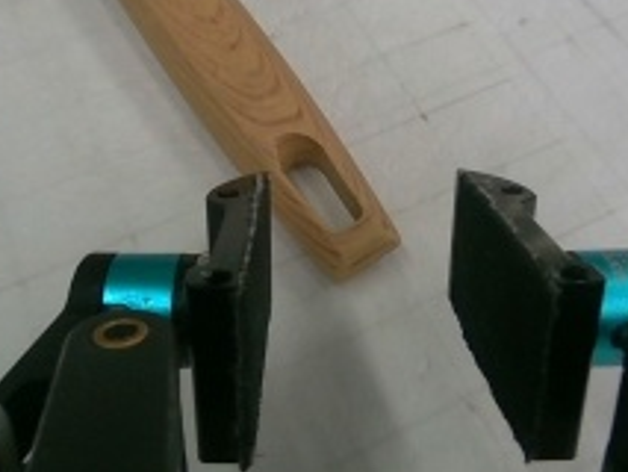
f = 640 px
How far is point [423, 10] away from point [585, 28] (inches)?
about 1.6 inches
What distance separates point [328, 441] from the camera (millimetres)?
about 120 millimetres
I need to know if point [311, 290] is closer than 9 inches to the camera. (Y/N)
Y
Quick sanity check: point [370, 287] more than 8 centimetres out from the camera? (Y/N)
Y
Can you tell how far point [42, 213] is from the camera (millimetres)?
about 139 millimetres
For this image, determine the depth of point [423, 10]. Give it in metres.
about 0.163 metres
